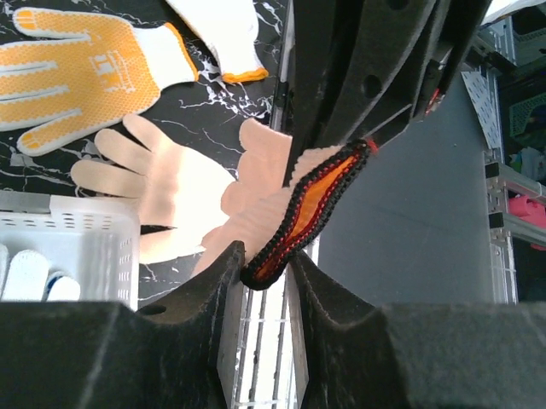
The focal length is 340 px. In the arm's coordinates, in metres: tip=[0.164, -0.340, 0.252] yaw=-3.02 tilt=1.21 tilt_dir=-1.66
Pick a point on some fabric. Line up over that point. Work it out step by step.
Fabric: at (71, 85)
Where the gripper would land: (264, 249)
Gap right in the picture ≈ -0.107 m
Gap up in the picture ≈ 0.192 m
Picture right, in the arm's axes = (cos(yaw), sin(yaw)) = (cos(-3.02), sin(-3.02)) = (-0.993, -0.121)
Picture up, in the arm's axes = (-sin(yaw), cos(yaw)) = (0.121, -0.993)
Move = gap right × picture right + gap up × picture up = -0.107 × (-0.993, -0.121) + 0.192 × (0.121, -0.993) = (0.129, -0.178) m
Target = tip + move = (0.164, -0.340) + (0.129, -0.178) = (0.293, -0.518) m
Length of the move = √(0.129² + (-0.178)²) = 0.220 m
Already lined up (within 0.02 m)? 0.220 ≥ 0.02, so no
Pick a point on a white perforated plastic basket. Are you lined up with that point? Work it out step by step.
White perforated plastic basket: at (86, 236)
Where the gripper would land: (264, 249)
Gap right in the picture ≈ -0.071 m
Gap up in the picture ≈ 0.039 m
Picture right, in the arm's axes = (cos(yaw), sin(yaw)) = (cos(-3.02), sin(-3.02)) = (-0.993, -0.121)
Picture up, in the arm's axes = (-sin(yaw), cos(yaw)) = (0.121, -0.993)
Move = gap right × picture right + gap up × picture up = -0.071 × (-0.993, -0.121) + 0.039 × (0.121, -0.993) = (0.075, -0.030) m
Target = tip + move = (0.164, -0.340) + (0.075, -0.030) = (0.239, -0.370) m
Length of the move = √(0.075² + (-0.030)²) = 0.081 m
Lined up (within 0.02 m)? 0.081 ≥ 0.02, so no
